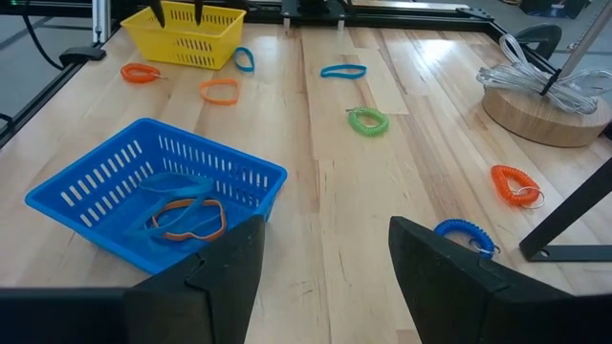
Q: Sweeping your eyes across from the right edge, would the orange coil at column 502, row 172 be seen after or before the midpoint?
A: Before
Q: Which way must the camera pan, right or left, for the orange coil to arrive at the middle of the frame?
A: Right
